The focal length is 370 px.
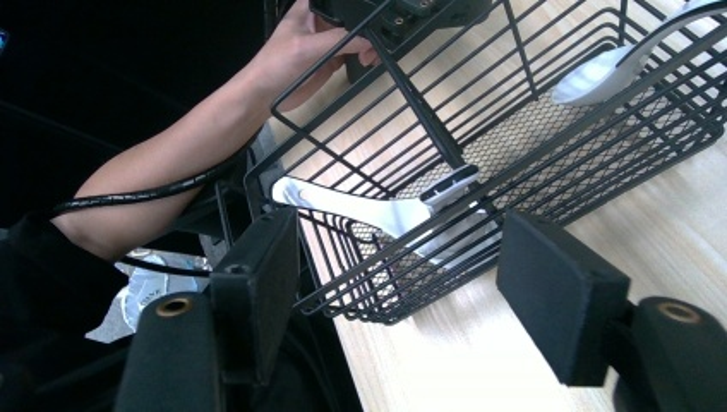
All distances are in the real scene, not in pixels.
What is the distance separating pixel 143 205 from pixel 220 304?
13.25 inches

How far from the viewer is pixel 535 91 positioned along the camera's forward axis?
23.0 centimetres

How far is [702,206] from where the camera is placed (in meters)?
0.195

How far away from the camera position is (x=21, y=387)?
0.954 feet

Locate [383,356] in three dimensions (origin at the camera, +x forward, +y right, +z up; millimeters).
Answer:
(266, 14, -107)

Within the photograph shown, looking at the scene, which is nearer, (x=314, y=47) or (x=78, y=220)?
(x=314, y=47)

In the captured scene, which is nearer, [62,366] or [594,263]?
[594,263]

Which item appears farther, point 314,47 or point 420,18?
point 314,47

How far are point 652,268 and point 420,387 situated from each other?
15.3cm

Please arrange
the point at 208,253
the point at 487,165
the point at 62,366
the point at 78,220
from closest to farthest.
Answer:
the point at 487,165
the point at 62,366
the point at 78,220
the point at 208,253

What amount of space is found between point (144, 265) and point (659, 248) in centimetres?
55.8

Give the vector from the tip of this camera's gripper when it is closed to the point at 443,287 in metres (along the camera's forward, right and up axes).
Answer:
(0.109, 0.039, -0.042)

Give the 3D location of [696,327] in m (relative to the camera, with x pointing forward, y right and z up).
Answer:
(0.060, 0.054, -0.020)

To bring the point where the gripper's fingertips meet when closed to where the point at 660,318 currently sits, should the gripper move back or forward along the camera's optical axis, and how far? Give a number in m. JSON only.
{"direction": "back", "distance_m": 0.051}

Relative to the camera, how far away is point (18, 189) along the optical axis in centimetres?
94.2

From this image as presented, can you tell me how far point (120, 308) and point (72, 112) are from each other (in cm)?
60.3

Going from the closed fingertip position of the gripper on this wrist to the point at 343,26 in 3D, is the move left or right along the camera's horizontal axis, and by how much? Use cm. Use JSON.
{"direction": "left", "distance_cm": 2.3}

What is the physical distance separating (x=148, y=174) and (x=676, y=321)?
379 mm

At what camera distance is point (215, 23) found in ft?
3.638

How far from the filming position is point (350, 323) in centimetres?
28.7

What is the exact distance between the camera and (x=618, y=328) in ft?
0.216

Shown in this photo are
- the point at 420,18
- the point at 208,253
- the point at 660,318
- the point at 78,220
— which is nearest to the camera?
the point at 660,318

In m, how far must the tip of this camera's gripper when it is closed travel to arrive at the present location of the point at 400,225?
0.107

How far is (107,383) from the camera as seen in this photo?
33.2 centimetres

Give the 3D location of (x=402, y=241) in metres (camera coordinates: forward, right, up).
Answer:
(0.136, 0.014, -0.013)

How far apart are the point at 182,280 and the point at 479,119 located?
3.752 ft

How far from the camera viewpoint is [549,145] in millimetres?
121
